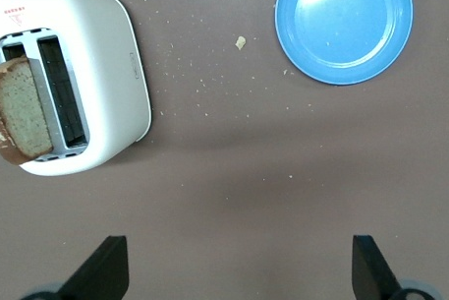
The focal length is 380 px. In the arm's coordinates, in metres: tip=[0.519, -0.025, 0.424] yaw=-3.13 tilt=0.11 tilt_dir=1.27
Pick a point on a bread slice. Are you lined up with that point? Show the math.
Bread slice: at (8, 99)
Spot straight below the gripper: (268, 86)
Error right in the image ≈ -0.257 m
Error up in the image ≈ 0.026 m (as if seen from straight overhead; perspective puts the point's pixel below the landing spot)
Image right, in the arm's axes = (cos(yaw), sin(yaw)) = (cos(-3.13), sin(-3.13)) = (-1.000, -0.012)
Image up, in the arm's axes = (-sin(yaw), cos(yaw)) = (0.012, -1.000)
Move = error right × image right + error up × image up = -0.257 × (-1.000, -0.012) + 0.026 × (0.012, -1.000) = (0.257, -0.023) m
Target = tip + move = (0.519, -0.025) + (0.257, -0.023) = (0.776, -0.048) m
Distance to move = √(0.257² + (-0.023)²) = 0.258 m
Lined up (within 0.02 m)? 0.258 ≥ 0.02, so no
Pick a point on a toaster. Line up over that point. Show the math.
Toaster: at (73, 31)
Spot straight below the gripper: (268, 86)
Error right in the image ≈ -0.211 m
Error up in the image ≈ 0.091 m
Image right, in the arm's axes = (cos(yaw), sin(yaw)) = (cos(-3.13), sin(-3.13)) = (-1.000, -0.012)
Image up, in the arm's axes = (-sin(yaw), cos(yaw)) = (0.012, -1.000)
Move = error right × image right + error up × image up = -0.211 × (-1.000, -0.012) + 0.091 × (0.012, -1.000) = (0.212, -0.088) m
Target = tip + move = (0.519, -0.025) + (0.212, -0.088) = (0.731, -0.113) m
Distance to move = √(0.212² + (-0.088)²) = 0.230 m
Lined up already (within 0.02 m)? 0.230 ≥ 0.02, so no
